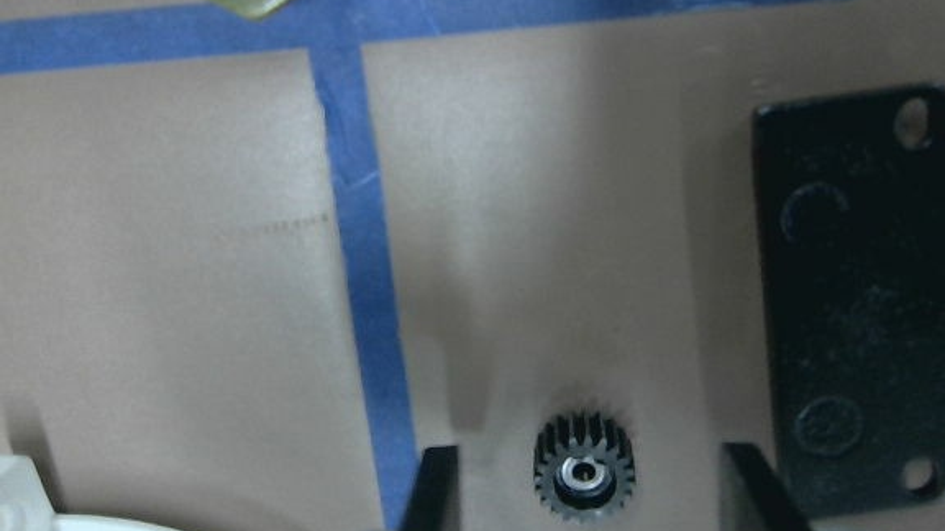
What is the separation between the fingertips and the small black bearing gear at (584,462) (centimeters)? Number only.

0.4

